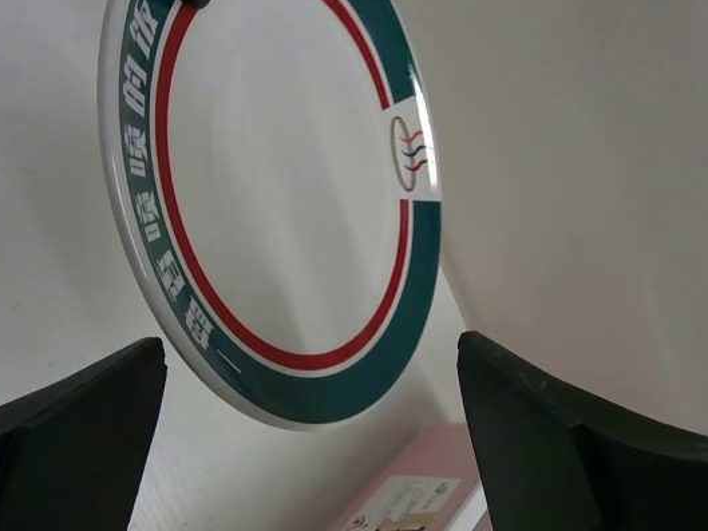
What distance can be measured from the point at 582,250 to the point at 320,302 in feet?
1.369

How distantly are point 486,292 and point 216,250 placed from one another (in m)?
0.509

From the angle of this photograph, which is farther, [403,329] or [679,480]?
[403,329]

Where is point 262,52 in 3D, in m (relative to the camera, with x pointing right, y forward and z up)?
(-0.029, 0.169, 0.068)

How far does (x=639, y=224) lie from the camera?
48.9 centimetres

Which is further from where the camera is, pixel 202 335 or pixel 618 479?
pixel 202 335

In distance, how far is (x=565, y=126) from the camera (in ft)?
1.633

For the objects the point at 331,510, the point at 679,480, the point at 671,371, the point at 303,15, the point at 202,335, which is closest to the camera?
the point at 679,480

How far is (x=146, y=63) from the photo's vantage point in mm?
129

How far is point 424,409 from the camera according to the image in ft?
1.838

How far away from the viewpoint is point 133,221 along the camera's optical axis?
0.397ft

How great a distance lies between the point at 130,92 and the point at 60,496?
0.293 ft

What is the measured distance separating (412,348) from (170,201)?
0.122 m

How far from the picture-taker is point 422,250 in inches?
9.56

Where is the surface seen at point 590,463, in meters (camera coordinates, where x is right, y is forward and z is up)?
(0.033, 0.074, -0.028)

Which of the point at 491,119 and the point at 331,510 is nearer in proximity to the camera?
the point at 331,510

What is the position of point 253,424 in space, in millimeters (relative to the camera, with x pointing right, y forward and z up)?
(-81, 421, -129)

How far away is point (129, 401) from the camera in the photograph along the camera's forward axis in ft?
0.390

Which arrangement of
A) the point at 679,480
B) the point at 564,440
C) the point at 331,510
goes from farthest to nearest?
1. the point at 331,510
2. the point at 564,440
3. the point at 679,480

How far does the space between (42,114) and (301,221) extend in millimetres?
279

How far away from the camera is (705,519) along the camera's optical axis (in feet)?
0.176

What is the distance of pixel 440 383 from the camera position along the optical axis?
58.6 centimetres
